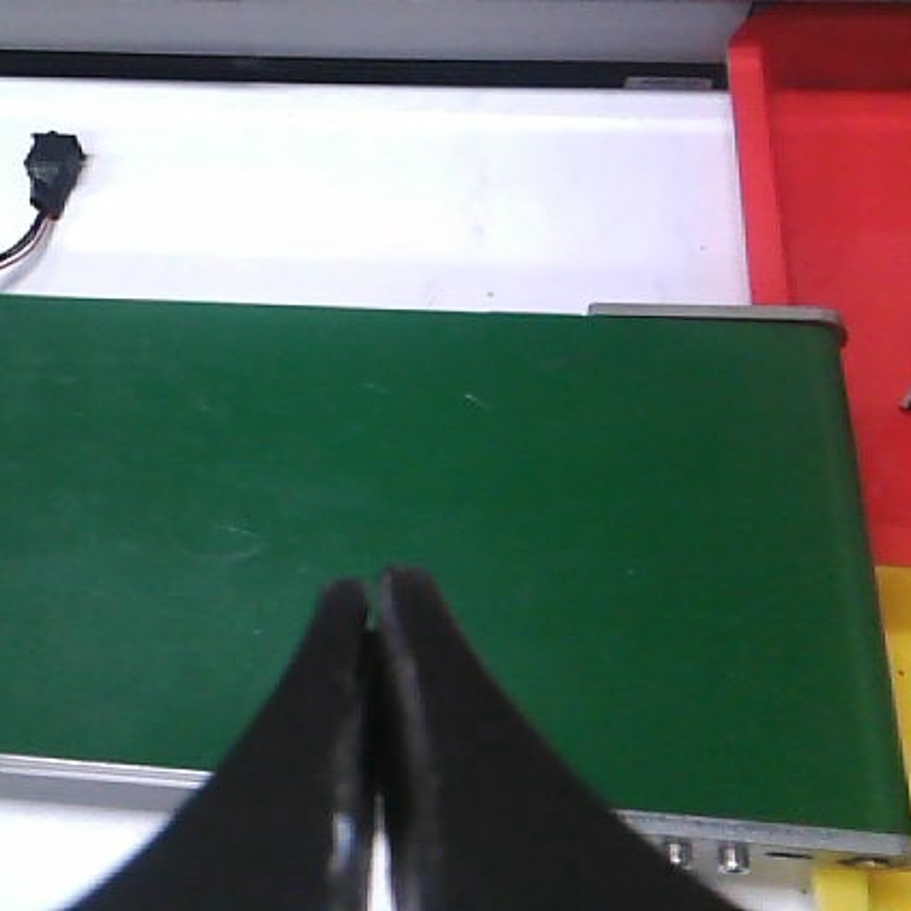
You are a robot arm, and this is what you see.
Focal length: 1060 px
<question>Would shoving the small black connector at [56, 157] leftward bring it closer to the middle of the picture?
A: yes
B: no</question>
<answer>B: no</answer>
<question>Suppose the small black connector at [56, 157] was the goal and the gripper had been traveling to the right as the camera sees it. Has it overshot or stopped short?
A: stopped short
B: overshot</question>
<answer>B: overshot</answer>
